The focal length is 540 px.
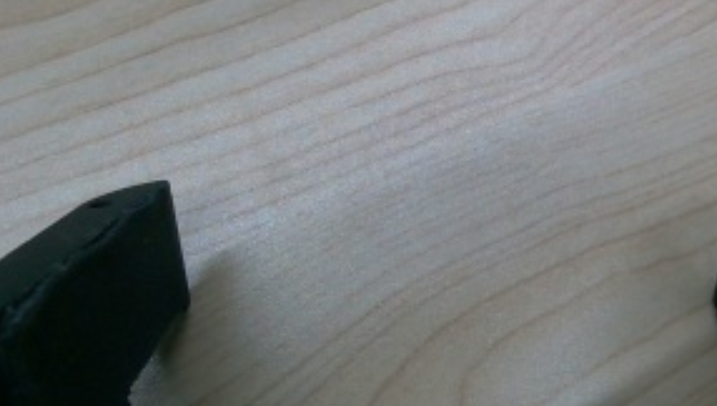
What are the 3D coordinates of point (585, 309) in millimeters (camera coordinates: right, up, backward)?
(39, -18, -89)

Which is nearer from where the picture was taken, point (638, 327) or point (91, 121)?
point (638, 327)

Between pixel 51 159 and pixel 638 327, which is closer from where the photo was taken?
pixel 638 327

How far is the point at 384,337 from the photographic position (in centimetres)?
9.0

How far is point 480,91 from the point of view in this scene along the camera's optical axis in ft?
0.354

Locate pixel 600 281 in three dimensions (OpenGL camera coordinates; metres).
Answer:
(0.042, -0.014, -0.091)

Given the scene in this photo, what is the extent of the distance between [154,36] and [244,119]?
29 millimetres

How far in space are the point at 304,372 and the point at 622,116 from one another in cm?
7.7

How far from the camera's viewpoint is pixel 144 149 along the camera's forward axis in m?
0.108

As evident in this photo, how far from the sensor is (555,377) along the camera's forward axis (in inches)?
3.35

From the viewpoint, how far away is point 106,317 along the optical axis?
0.223 feet

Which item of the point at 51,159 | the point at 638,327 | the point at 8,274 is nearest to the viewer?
the point at 8,274

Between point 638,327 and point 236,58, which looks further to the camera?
point 236,58

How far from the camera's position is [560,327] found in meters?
0.088

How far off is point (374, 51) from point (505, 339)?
64 mm

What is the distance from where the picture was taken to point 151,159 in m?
0.107

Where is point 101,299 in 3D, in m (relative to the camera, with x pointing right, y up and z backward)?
(-0.030, -0.012, -0.067)

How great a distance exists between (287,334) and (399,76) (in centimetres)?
5.5

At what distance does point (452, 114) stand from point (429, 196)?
0.73 inches

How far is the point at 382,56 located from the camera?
4.45 inches

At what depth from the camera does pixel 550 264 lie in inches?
3.64

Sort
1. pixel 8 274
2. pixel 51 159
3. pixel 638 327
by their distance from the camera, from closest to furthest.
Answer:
pixel 8 274 → pixel 638 327 → pixel 51 159

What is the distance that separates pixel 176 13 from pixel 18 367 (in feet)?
0.285
